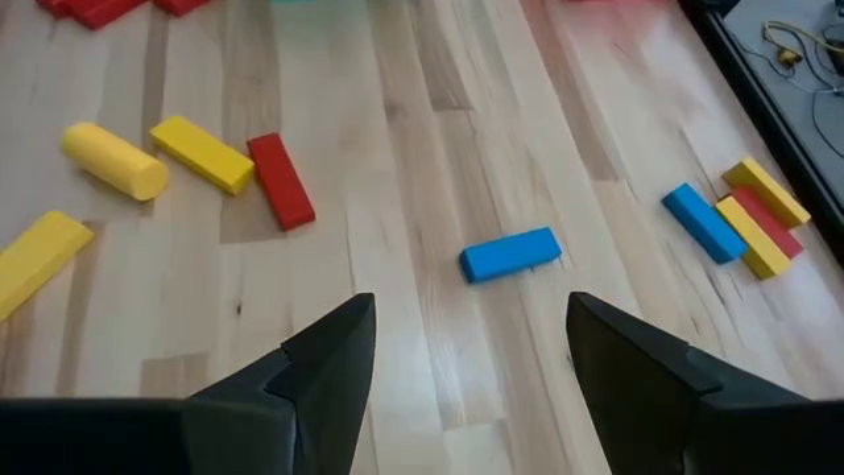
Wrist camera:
- Tell me the along-axis distance from the gripper's tips to the single blue block. Use millimeters. No need to be exact.
- Roughly 201mm ahead of the tips.
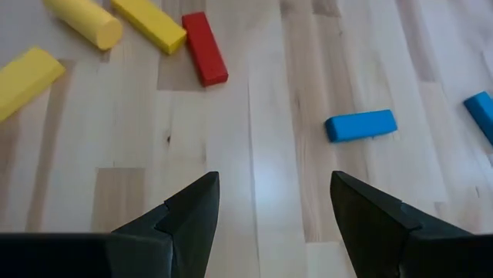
- Tell me the along-axis distance from the gripper's tips to the red block at (205, 47). Use millimeters. No need to be exact.
- Roughly 164mm ahead of the tips.
